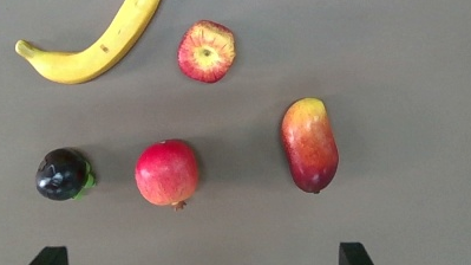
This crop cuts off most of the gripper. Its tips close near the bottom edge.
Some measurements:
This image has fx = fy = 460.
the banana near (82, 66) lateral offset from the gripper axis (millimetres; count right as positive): -172
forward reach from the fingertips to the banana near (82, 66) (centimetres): 38
